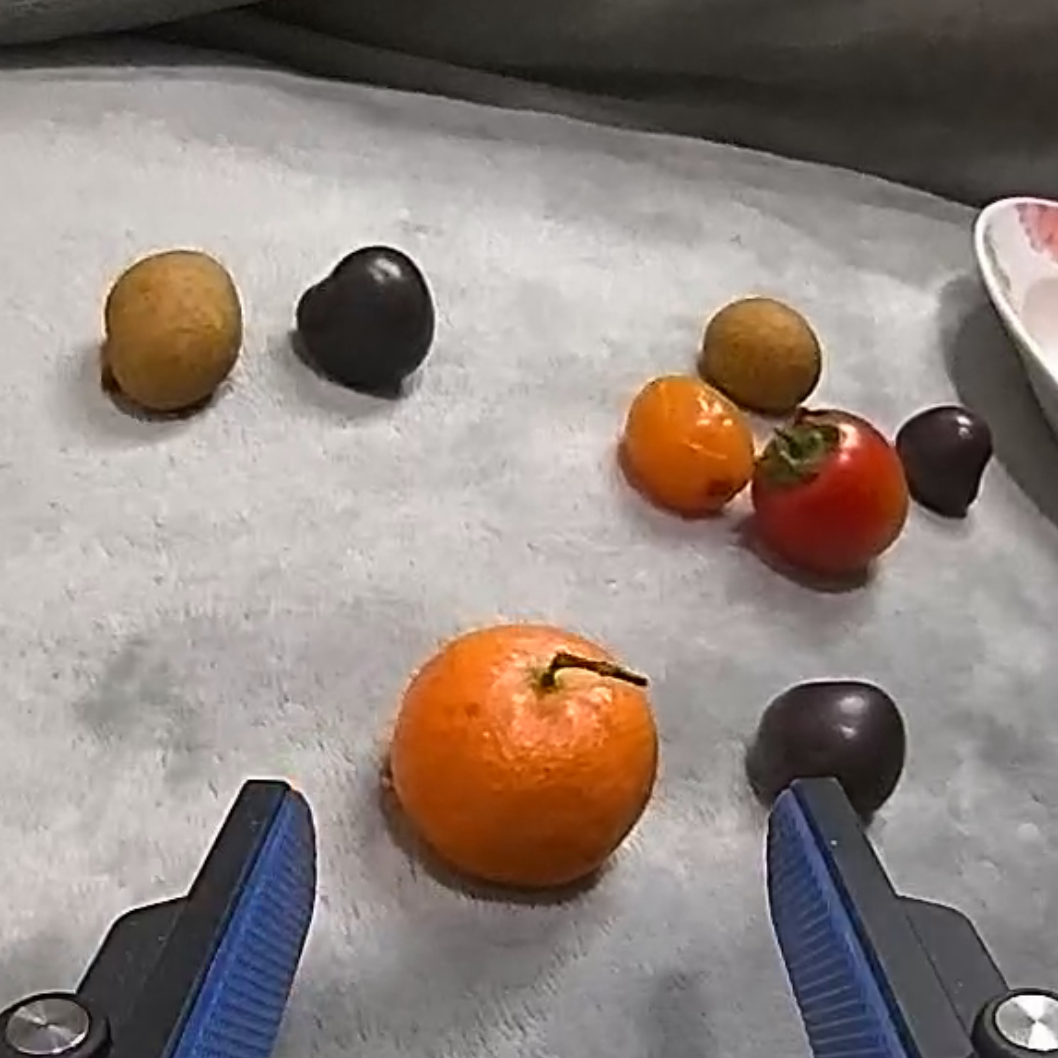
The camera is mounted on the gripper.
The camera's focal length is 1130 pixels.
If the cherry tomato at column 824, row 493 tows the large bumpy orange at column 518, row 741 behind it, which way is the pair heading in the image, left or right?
Right
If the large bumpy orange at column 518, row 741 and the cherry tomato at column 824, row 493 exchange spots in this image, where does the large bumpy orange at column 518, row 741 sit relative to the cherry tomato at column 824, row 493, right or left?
Right
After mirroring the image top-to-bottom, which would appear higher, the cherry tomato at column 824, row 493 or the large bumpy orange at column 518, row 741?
The large bumpy orange
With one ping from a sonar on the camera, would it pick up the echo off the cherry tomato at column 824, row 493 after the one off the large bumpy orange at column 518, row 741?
Yes
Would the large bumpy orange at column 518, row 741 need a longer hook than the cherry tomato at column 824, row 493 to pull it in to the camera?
No
